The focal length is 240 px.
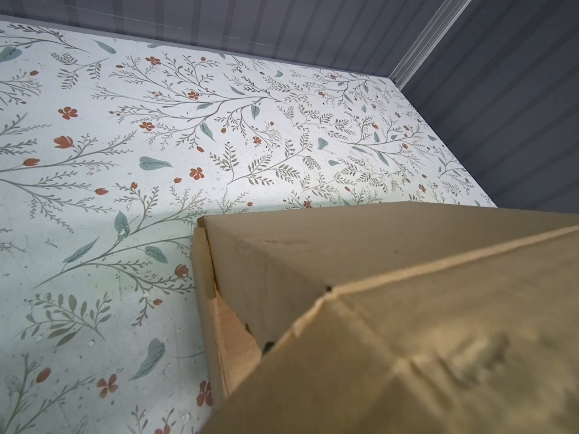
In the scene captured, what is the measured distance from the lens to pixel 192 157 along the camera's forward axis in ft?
0.93

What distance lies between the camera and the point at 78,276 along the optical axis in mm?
182

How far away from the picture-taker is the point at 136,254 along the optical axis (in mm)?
207

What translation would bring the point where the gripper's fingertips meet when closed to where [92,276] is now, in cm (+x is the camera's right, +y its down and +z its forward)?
(-15.2, -0.7, 9.2)

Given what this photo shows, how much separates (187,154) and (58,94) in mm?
144

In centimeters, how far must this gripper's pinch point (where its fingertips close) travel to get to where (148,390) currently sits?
13.6

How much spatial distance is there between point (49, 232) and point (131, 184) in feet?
0.24

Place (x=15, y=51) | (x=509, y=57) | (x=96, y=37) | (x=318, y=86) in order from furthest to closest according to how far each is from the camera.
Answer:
(x=509, y=57) > (x=318, y=86) > (x=96, y=37) > (x=15, y=51)

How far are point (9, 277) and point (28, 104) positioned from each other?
173 millimetres

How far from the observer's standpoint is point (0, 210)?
0.592ft

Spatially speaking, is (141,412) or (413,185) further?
(413,185)

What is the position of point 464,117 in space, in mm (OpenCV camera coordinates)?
(443, -237, 648)

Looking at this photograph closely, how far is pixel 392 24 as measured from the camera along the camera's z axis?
0.60 meters

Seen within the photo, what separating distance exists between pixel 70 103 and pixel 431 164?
60.4 cm

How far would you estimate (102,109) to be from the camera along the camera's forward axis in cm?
26.5

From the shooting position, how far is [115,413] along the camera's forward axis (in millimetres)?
155

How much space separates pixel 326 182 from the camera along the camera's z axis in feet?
1.19

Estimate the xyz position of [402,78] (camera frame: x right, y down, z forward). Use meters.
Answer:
(0.332, -0.384, 0.743)

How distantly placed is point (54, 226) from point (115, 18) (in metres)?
0.34

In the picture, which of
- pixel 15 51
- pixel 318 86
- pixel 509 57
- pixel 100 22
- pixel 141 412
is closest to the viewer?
pixel 141 412

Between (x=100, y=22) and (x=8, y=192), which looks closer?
(x=8, y=192)

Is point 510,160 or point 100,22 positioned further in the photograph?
point 510,160

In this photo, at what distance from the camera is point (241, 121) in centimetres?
35.1

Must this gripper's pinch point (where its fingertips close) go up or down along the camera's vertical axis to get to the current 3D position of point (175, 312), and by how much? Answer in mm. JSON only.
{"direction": "down", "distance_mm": 24}

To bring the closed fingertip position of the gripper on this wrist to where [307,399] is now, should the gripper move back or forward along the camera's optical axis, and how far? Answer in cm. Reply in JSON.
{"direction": "back", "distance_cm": 3.3}

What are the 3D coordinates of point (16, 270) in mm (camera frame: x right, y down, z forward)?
(-201, 37, 168)

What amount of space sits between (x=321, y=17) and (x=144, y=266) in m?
0.55
